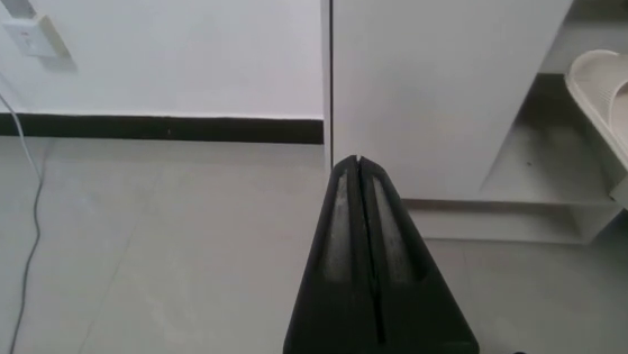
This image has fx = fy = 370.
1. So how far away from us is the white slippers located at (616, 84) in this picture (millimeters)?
312 mm, roughly.
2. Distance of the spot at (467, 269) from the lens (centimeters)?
The spot at (467, 269) sits about 56.7 cm away.
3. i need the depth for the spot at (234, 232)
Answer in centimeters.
About 61.9 cm.
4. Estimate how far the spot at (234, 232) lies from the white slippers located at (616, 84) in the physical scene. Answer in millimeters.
My estimate is 535 mm.
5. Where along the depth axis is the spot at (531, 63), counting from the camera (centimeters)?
Roughly 33.8 cm from the viewpoint.
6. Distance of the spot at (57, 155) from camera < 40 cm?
No
